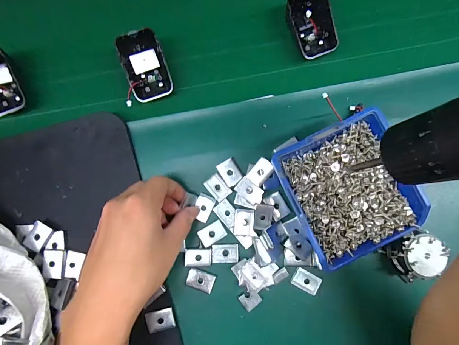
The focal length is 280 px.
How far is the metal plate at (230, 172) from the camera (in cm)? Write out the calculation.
Opposite edges: (223, 161), (236, 184)
Real size ≈ 2.9 cm
Size in pixels = sqrt((236 - 223)^2 + (184 - 161)^2) = 26 px
Distance from the camera = focal length * real size / size in pixels = 280 * 2.9 / 26 = 31.2 cm
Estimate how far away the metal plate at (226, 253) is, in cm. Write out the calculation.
Opposite edges: (211, 254), (238, 254)
Real size ≈ 2.8 cm
Size in pixels = 238 - 211 = 27 px
Distance from the camera = focal length * real size / size in pixels = 280 * 2.8 / 27 = 29.0 cm
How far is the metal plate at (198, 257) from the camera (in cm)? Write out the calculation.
Opposite edges: (184, 258), (211, 258)
Real size ≈ 2.8 cm
Size in pixels = 211 - 184 = 27 px
Distance from the camera = focal length * real size / size in pixels = 280 * 2.8 / 27 = 29.0 cm
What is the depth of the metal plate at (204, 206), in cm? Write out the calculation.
Opposite edges: (209, 196), (197, 220)
Real size ≈ 2.9 cm
Size in pixels = sqrt((209 - 197)^2 + (220 - 196)^2) = 27 px
Distance from the camera = focal length * real size / size in pixels = 280 * 2.9 / 27 = 30.1 cm
